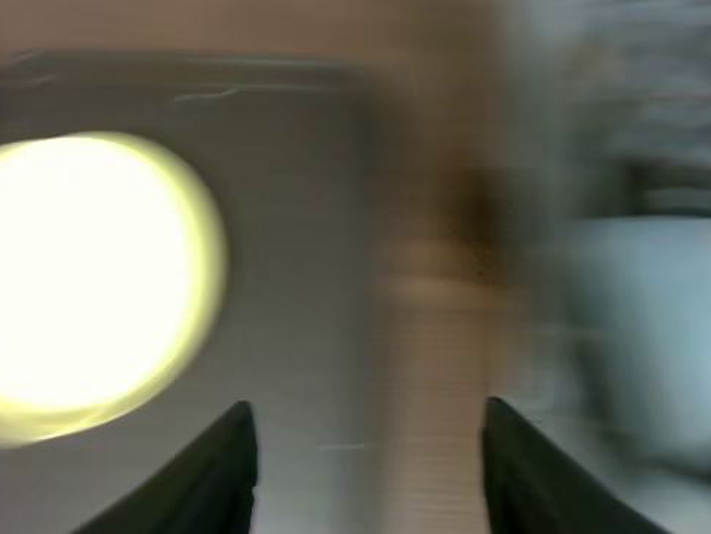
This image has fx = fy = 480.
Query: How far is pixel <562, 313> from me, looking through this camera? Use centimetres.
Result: 29.4 centimetres
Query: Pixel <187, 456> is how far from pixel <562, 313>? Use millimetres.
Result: 270 millimetres
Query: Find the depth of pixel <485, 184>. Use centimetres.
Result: 32.0 centimetres
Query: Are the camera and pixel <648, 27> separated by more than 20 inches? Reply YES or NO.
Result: NO
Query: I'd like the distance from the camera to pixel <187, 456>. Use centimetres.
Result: 7.1 centimetres
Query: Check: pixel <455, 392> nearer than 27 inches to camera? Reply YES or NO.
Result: YES
